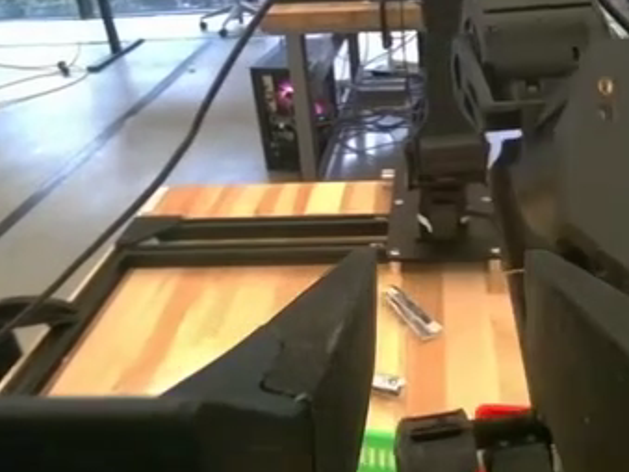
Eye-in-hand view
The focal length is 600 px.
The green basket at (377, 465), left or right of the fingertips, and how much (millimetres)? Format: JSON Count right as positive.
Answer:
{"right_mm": -29}
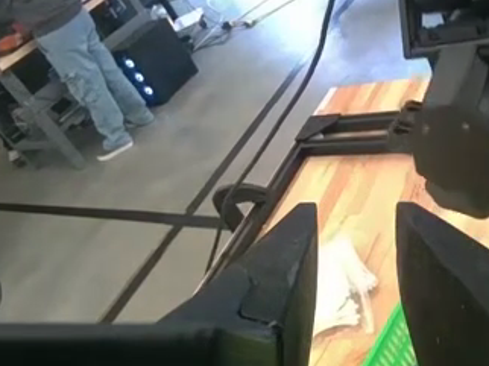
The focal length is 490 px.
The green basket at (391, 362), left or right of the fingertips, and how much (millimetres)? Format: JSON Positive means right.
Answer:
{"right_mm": 50}
